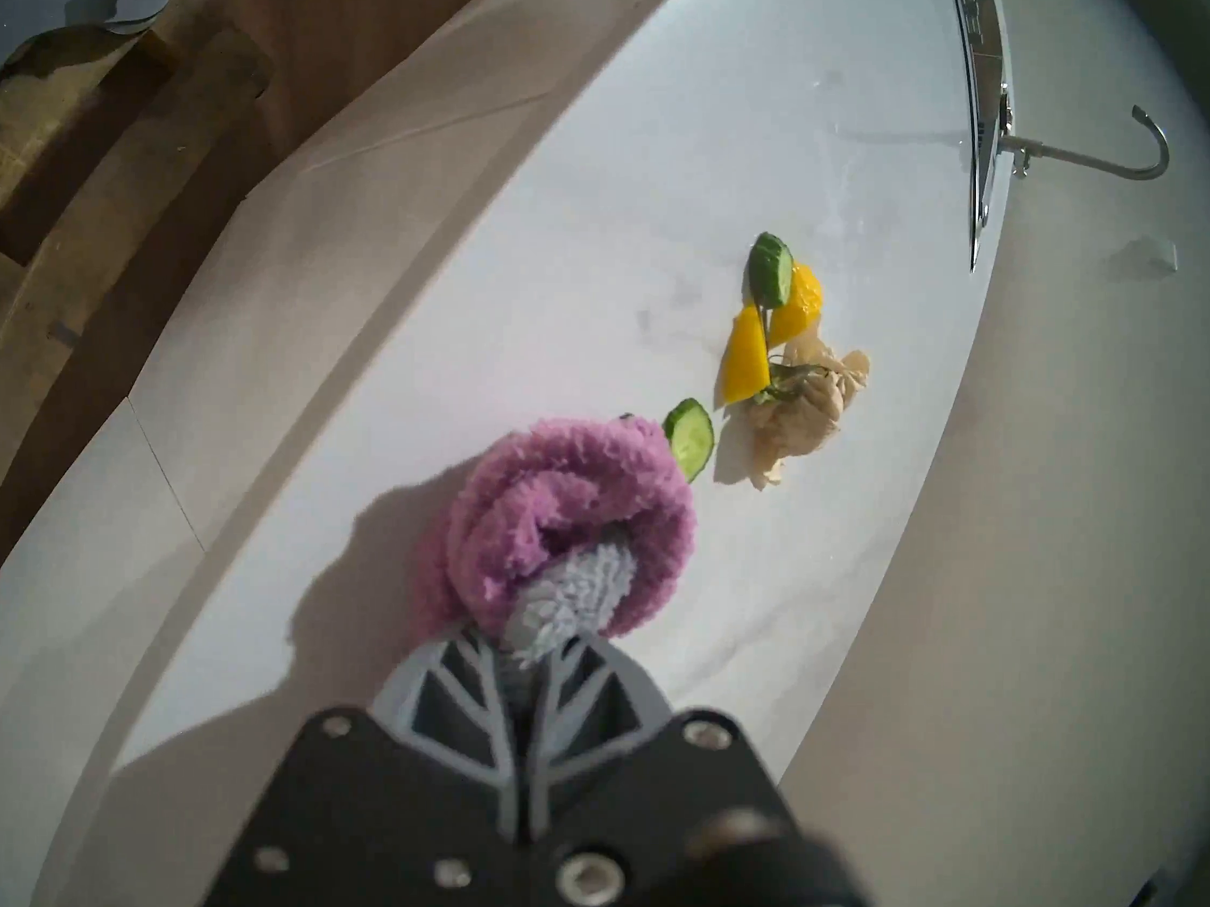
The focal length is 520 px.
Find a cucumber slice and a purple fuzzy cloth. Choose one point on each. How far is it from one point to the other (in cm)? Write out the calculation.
Cucumber slice: at (689, 429), depth ≈ 18.0 cm
Purple fuzzy cloth: at (540, 495), depth ≈ 10.0 cm
Gap across the image ≈ 5.7 cm
Depth gap = 18.0 − 10.0 = 8.0 cm
Distance = √(gap across the image² + depth gap²) = √(5.7² + 8.0²) = 9.8 cm
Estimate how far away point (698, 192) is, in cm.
14.9
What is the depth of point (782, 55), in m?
0.16
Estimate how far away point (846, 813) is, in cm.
73.6
